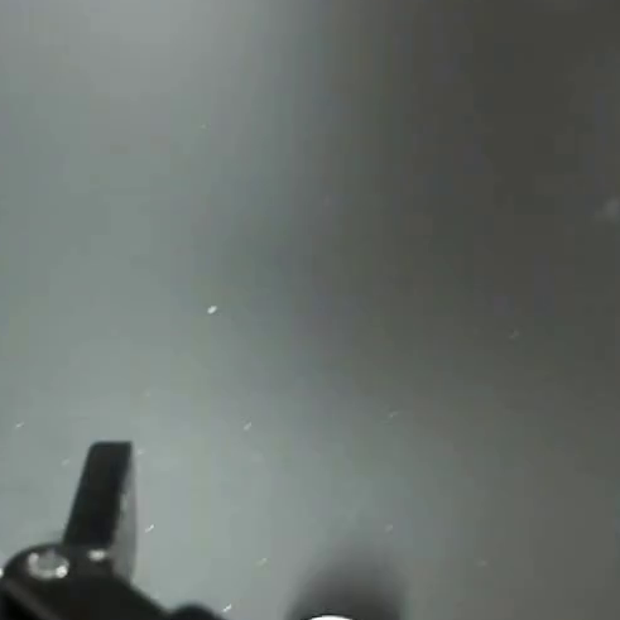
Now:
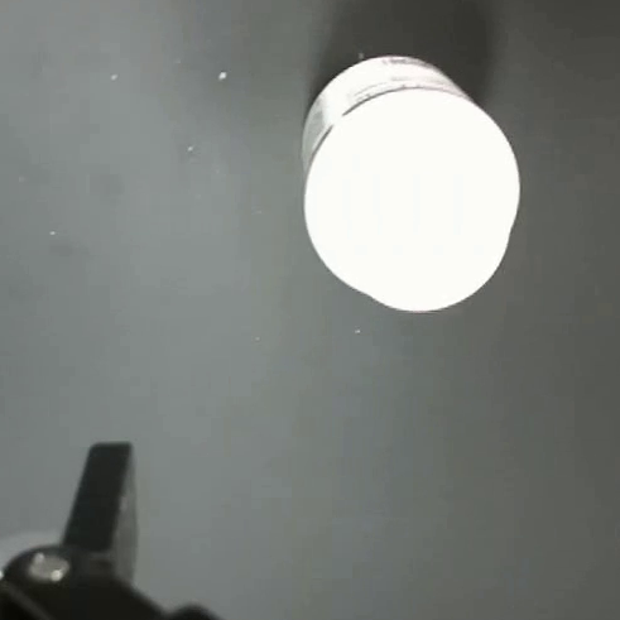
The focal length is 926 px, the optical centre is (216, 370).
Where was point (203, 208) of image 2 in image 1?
out of view
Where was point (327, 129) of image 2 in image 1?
out of view
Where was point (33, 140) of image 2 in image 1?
out of view
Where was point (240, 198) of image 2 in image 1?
out of view
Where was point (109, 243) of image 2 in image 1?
out of view
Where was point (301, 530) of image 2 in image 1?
out of view
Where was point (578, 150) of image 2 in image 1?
out of view
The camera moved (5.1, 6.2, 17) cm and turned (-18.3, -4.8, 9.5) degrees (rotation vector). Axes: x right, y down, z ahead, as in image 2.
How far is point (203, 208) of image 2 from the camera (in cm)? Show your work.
Match in image 1: out of view, so can't triangulate
Depth by eye: about 33.4 cm
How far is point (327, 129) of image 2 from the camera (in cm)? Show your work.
Match in image 1: out of view, so can't triangulate
Depth by eye: about 25.5 cm
